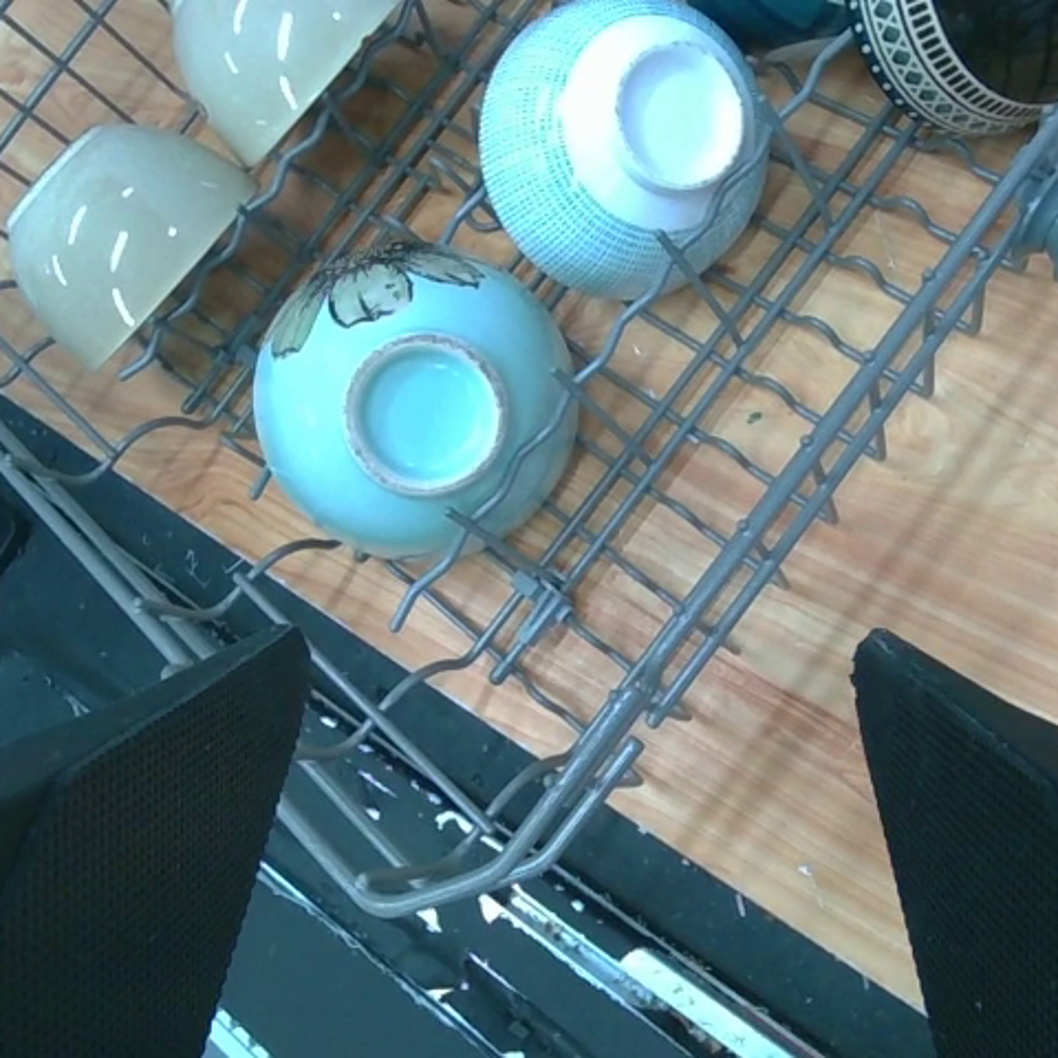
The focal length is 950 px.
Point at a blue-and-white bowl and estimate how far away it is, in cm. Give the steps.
Position in the image: (627, 133)
Edges: (481, 149), (765, 149)
Apparent size = 765 - 481 = 284 px
Real size: about 10.1 cm
Distance from the camera = focal length * real size / apparent size = 950 * 10.1 / 284 = 33.8 cm
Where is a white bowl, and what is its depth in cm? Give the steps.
Position in the image: (133, 199)
Edges: (36, 312), (189, 139)
Apparent size = sqrt((189 - 36)^2 + (312 - 139)^2) = 231 px
Real size: about 9.8 cm
Distance from the camera = focal length * real size / apparent size = 950 * 9.8 / 231 = 40.3 cm
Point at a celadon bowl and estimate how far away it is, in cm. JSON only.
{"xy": [413, 347], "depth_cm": 30.0}
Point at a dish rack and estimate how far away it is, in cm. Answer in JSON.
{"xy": [1034, 221], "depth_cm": 26.5}
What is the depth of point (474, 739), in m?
0.375
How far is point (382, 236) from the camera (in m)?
0.445
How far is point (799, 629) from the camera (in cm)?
34.3
